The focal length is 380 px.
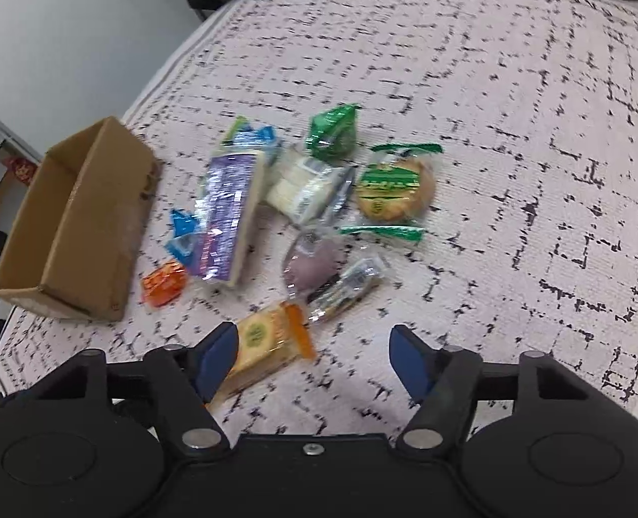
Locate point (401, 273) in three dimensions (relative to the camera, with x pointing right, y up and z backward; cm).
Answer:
(5.4, -1.0, -24.5)

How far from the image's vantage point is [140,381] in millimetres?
83

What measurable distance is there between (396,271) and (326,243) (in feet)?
0.163

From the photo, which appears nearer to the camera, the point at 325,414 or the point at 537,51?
the point at 325,414

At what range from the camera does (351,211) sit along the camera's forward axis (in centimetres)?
28.1

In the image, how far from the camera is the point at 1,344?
1.386 feet

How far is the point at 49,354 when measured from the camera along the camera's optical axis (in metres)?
0.379

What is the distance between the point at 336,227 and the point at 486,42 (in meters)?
0.240

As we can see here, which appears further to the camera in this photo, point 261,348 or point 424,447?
point 261,348

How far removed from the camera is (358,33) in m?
0.372

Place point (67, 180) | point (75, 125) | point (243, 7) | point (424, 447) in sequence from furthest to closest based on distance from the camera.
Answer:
point (75, 125)
point (243, 7)
point (67, 180)
point (424, 447)

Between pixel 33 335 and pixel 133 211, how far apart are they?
26.5cm

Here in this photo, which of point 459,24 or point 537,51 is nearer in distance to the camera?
point 537,51

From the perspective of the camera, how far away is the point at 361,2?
0.398m

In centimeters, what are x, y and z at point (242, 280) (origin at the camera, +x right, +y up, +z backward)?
(-6.2, -1.7, -30.2)

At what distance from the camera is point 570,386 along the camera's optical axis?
70 millimetres

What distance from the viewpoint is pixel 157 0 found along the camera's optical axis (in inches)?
46.08

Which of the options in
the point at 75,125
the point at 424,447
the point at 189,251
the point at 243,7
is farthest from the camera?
the point at 75,125

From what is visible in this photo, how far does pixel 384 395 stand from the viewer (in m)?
0.216

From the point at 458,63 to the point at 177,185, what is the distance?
31.4 cm

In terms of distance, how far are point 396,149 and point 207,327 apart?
0.666ft

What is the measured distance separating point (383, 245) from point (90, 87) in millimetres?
1409

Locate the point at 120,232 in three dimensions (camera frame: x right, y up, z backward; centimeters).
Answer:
(-19.3, 2.4, -33.0)
